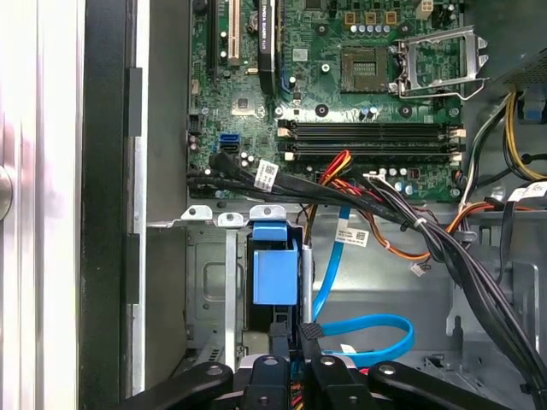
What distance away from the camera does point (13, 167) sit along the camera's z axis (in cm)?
32.9

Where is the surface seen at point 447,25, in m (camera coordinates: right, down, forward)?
(0.159, -0.166, 0.303)

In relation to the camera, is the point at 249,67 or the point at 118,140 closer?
the point at 118,140

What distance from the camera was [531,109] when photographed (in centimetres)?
31.0

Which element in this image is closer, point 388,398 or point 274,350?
point 388,398

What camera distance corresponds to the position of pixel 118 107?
14.9cm

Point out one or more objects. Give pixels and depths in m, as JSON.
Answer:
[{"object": "disk", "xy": [275, 274], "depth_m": 0.163}]

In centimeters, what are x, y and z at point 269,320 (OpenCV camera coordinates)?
(-0.1, 5.6, 16.9)

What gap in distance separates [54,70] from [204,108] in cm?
16.2

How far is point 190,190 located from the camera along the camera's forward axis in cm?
30.1

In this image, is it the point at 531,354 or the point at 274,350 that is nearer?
the point at 274,350

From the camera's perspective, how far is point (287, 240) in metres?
0.171

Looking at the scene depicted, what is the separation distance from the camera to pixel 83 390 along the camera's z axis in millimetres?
146

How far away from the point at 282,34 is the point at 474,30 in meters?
0.168

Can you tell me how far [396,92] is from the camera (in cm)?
30.3

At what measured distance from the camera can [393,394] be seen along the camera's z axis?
0.103 m

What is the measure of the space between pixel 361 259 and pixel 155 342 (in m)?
0.190

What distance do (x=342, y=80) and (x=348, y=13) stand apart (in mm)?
59
